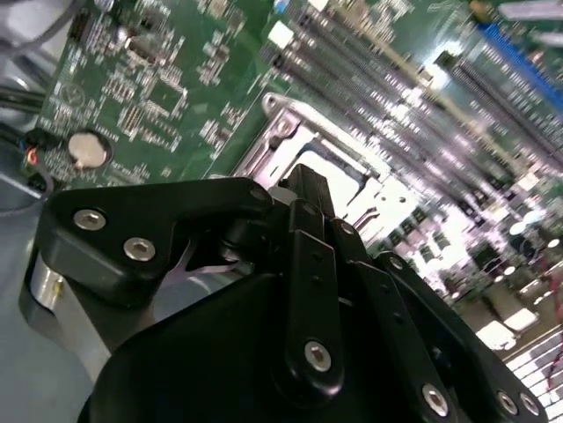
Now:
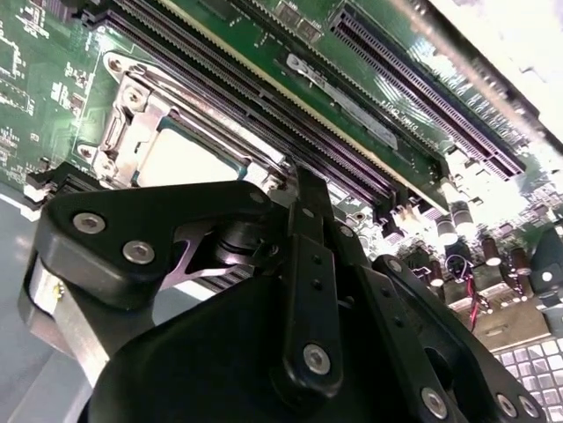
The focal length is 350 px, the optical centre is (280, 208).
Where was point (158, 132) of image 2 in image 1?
[299, 155]
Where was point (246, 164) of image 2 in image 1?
[365, 179]
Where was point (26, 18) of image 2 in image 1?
[205, 70]
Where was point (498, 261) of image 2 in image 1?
[557, 243]
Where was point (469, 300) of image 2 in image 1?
[537, 282]
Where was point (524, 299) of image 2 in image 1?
out of view
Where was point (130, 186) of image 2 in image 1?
hidden
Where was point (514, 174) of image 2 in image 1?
out of view
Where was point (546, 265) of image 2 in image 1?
out of view
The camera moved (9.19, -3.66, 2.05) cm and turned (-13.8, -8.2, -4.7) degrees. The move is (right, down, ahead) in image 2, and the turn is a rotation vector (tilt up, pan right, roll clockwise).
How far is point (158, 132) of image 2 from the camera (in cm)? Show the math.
Match in image 1: (299, 155)
Lens distortion: small
Without the rotation = (299, 155) rotated by (13.8, 8.2, 4.7) degrees = (362, 66)
Shift in x = 362 - 158 = 204 px
Pixels from centre = 362 - 280 = 82 px
Depth = (focal length · move right - pixels from centre · move ahead) / shift = (350 · 9.19 - 82 · 2.05) / 204 = (3216.5 - 168.1) / 204 = 3048.4 / 204 = 14.9 cm
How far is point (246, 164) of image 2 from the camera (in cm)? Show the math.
Match in image 1: (365, 179)
Lens distortion: small
Without the rotation = (365, 179) rotated by (13.8, 8.2, 4.7) degrees = (432, 97)
Shift in x = 432 - 246 = 186 px
Pixels from centre = 432 - 280 = 152 px
Depth = (focal length · move right - pixels from centre · move ahead) / shift = (350 · 9.19 - 152 · 2.05) / 186 = (3216.5 - 311.6) / 186 = 2904.9 / 186 = 15.6 cm
